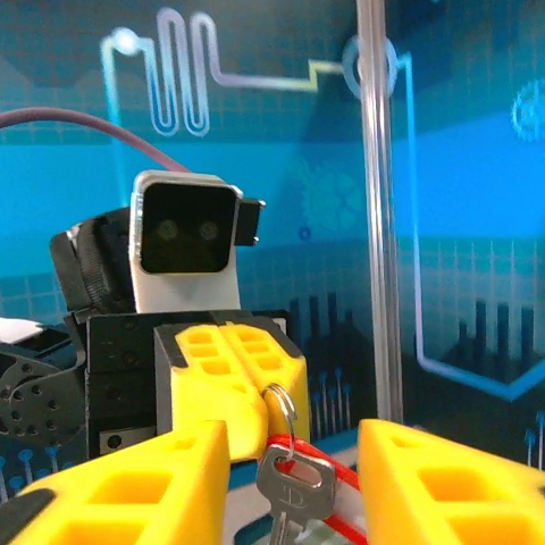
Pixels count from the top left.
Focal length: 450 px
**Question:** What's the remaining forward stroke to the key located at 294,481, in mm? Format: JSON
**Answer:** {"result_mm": 19}

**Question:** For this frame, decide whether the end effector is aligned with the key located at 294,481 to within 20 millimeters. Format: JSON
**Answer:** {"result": false}

